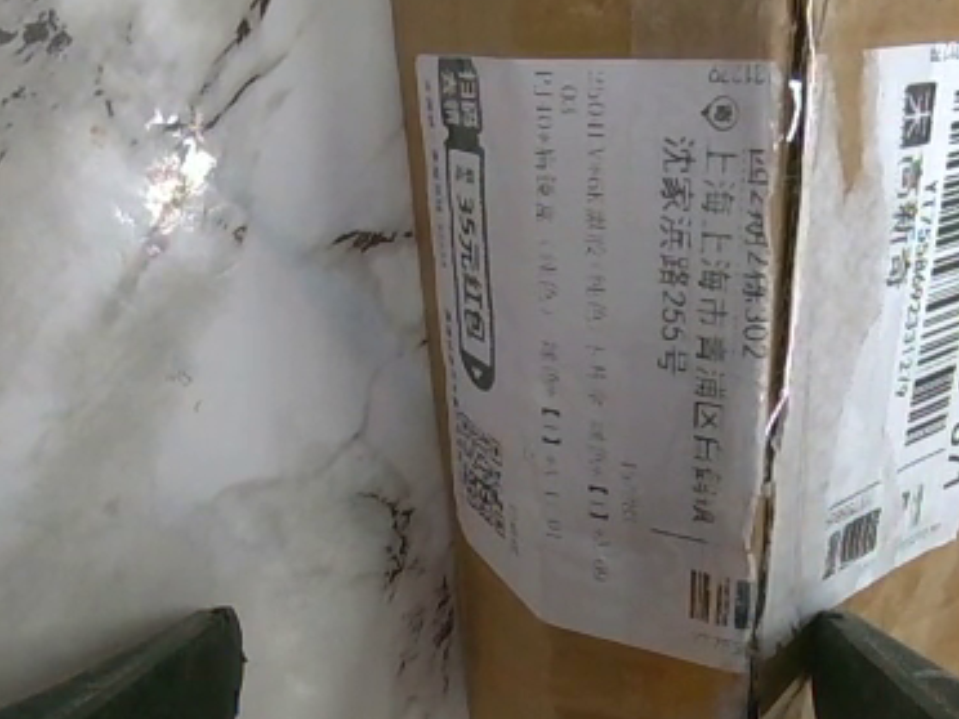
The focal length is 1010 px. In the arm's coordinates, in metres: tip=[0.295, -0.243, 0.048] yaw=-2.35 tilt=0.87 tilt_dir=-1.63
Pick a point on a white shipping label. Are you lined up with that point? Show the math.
White shipping label: at (596, 186)
Where the gripper would land, going straight down: (388, 563)
Gap right in the picture ~ 0.001 m
Gap up in the picture ~ 0.063 m
Picture right, in the arm's axes = (cos(yaw), sin(yaw)) = (cos(-2.35), sin(-2.35)) = (-0.703, -0.711)
Picture up, in the arm's axes = (-sin(yaw), cos(yaw)) = (0.711, -0.703)
Move = gap right * picture right + gap up * picture up = 0.001 * (-0.703, -0.711) + 0.063 * (0.711, -0.703) = (0.044, -0.045) m
New position = tip + move = (0.295, -0.243) + (0.044, -0.045) = (0.339, -0.288) m
Length of the move = sqrt(0.044**2 + (-0.045)**2) = 0.063 m
Lined up (within 0.02 m)? 0.063 >= 0.02, so no
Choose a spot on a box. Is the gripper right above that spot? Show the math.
Box: at (746, 127)
Where the gripper would land, going straight down: (388, 563)
Gap right in the picture ~ 0.004 m
Gap up in the picture ~ 0.070 m
Picture right, in the arm's axes = (cos(yaw), sin(yaw)) = (cos(-2.35), sin(-2.35)) = (-0.703, -0.711)
Picture up, in the arm's axes = (-sin(yaw), cos(yaw)) = (0.711, -0.703)
Move = gap right * picture right + gap up * picture up = 0.004 * (-0.703, -0.711) + 0.070 * (0.711, -0.703) = (0.047, -0.052) m
New position = tip + move = (0.295, -0.243) + (0.047, -0.052) = (0.342, -0.295) m
Length of the move = sqrt(0.047**2 + (-0.052)**2) = 0.070 m
Lined up (within 0.02 m)? 0.070 >= 0.02, so no
